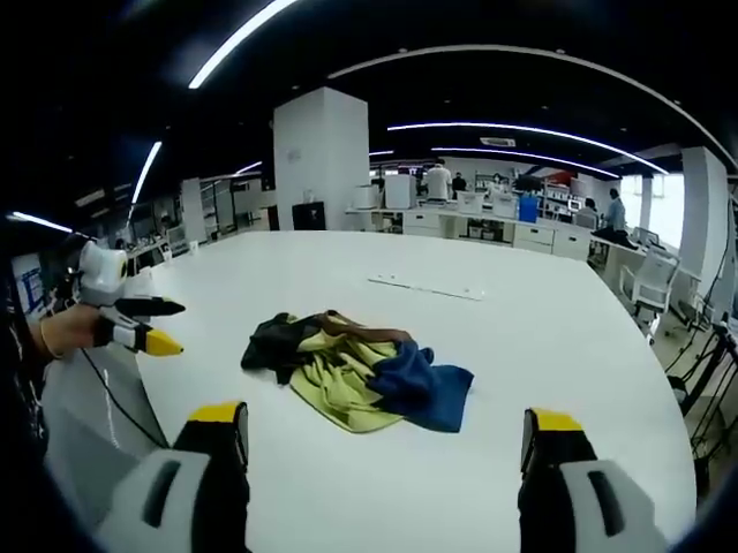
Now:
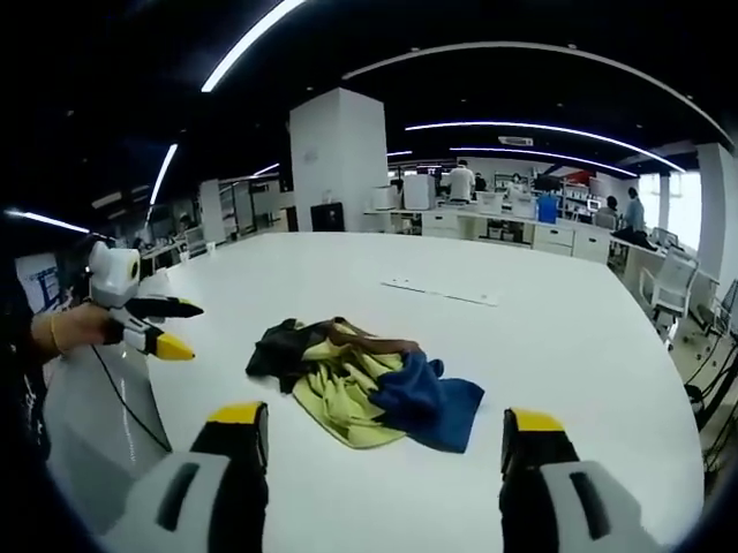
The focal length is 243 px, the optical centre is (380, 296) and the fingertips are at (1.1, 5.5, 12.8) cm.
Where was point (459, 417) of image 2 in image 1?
[452, 399]
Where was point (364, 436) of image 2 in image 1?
[364, 420]
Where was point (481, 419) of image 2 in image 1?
[472, 401]
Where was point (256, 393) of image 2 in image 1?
[253, 385]
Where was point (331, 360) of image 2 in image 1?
[326, 350]
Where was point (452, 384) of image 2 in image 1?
[444, 369]
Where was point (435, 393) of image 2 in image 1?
[428, 378]
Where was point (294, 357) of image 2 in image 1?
[289, 349]
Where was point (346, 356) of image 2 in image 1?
[341, 346]
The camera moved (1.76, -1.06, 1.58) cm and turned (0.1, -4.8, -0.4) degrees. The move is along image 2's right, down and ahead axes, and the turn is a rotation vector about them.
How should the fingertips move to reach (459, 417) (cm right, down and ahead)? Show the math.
In image 1: (452, 399)
Lens distortion: too large to triangulate
Depth by eye ≈ 23.0 cm
Right of the camera ≈ 8.5 cm
Down from the camera ≈ 13.2 cm
Offset = (right, down, depth) - fingertips = (8.5, 13.2, 23.0) - (1.1, 5.5, 12.8) = (7.4, 7.7, 10.2) cm
Is that point where the fingertips would close? no
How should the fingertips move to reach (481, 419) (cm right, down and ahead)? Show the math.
In image 1: (472, 401)
Lens distortion: too large to triangulate
Depth by eye ≈ 23.5 cm
Right of the camera ≈ 11.5 cm
Down from the camera ≈ 14.2 cm
Offset = (right, down, depth) - fingertips = (11.5, 14.2, 23.5) - (1.1, 5.5, 12.8) = (10.4, 8.7, 10.7) cm
Is that point where the fingertips would close? no
